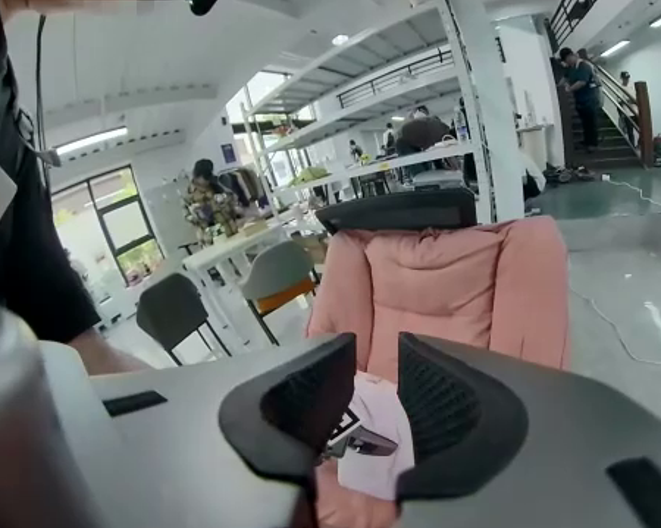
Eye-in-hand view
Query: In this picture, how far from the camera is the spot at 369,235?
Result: By my estimate, the spot at 369,235 is 67.0 centimeters from the camera.
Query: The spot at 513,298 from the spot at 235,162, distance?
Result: In the real scene, the spot at 513,298 and the spot at 235,162 are separated by 576.7 centimeters, point to point.
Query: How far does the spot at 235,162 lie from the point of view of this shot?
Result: The depth of the spot at 235,162 is 484.4 centimeters.
